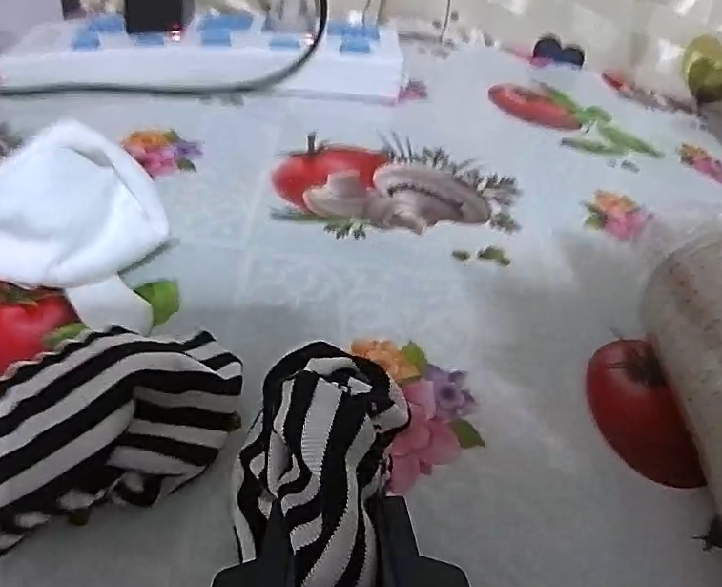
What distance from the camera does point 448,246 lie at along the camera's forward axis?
241 millimetres

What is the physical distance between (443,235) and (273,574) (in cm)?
18.1

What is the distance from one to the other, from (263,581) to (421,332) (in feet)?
0.417

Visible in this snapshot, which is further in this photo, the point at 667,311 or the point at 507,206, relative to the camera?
the point at 507,206

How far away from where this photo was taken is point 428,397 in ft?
0.600

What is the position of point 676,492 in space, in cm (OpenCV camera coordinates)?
(10.6, 6.3, 16.8)

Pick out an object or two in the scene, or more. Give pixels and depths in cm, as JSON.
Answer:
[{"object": "white sock ball", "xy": [72, 217], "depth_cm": 17.7}, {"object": "white power strip", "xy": [198, 50], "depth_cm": 31.4}, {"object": "black-and-white striped sock roll", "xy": [319, 470], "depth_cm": 10.2}]

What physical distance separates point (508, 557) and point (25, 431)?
128 mm

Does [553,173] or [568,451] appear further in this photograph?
[553,173]

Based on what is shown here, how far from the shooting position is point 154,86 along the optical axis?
31.9 centimetres

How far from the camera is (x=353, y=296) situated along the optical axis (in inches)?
8.30

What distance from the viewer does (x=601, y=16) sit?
0.420 meters

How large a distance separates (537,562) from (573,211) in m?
0.188

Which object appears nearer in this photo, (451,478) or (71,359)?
(71,359)

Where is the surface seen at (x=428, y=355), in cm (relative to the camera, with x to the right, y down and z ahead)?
(2.3, 2.0, 19.5)

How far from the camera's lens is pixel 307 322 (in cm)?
19.9

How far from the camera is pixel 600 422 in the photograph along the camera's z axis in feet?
0.607

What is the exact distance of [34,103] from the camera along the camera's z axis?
30.1cm
